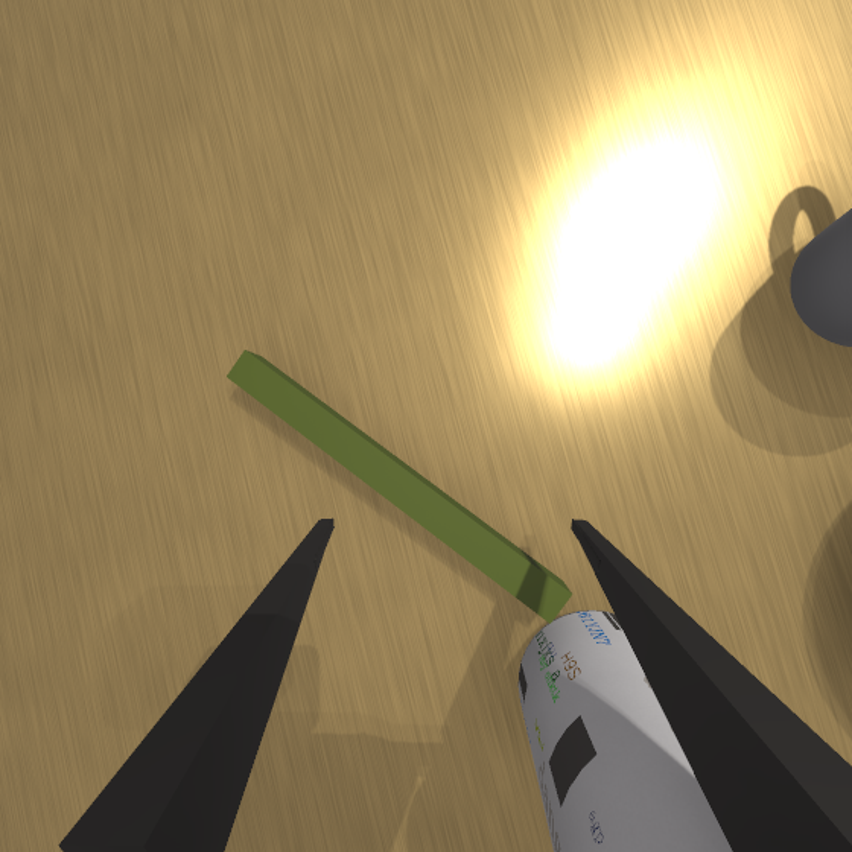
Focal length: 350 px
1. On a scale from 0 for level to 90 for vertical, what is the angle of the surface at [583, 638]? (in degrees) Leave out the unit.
90
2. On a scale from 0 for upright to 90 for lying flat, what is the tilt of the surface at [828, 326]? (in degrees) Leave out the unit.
11
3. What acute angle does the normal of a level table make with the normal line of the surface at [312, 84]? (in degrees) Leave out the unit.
0
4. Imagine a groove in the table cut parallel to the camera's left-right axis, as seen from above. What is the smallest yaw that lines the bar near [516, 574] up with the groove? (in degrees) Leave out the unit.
36
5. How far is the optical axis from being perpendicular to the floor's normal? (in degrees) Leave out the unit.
84
